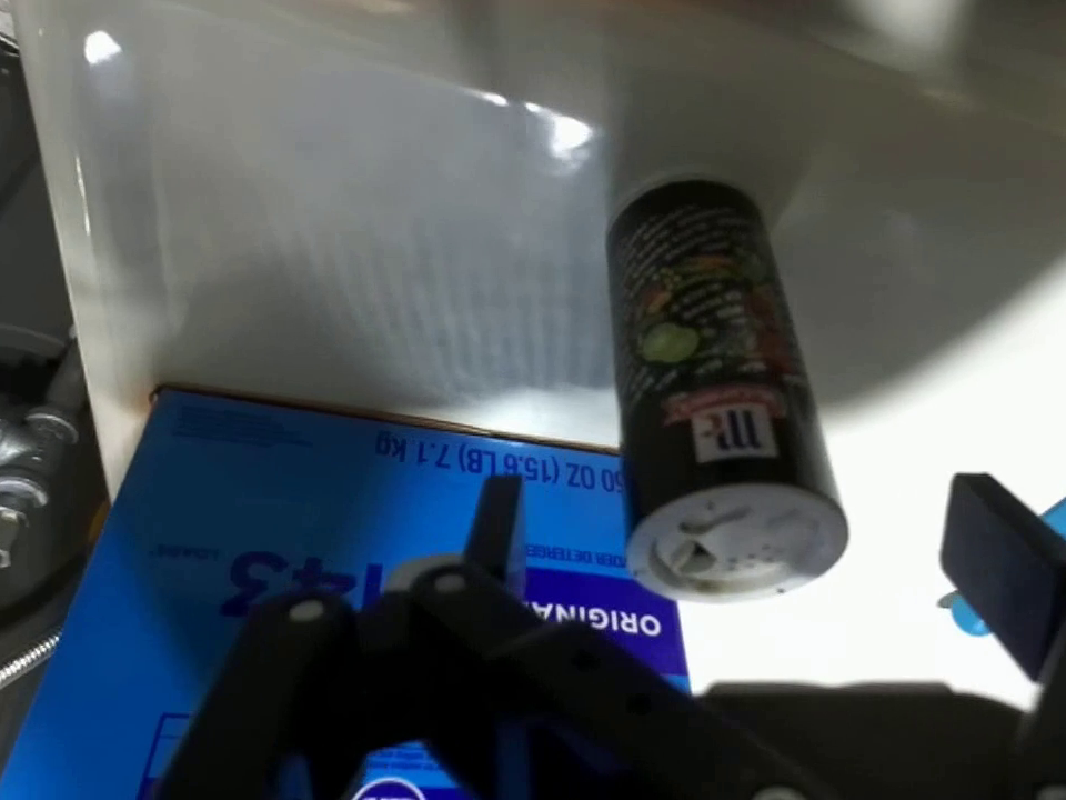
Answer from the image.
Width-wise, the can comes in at 1.5 inches.
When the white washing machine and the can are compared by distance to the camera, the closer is the can.
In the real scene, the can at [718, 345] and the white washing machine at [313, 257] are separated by 4.4 inches, point to point.
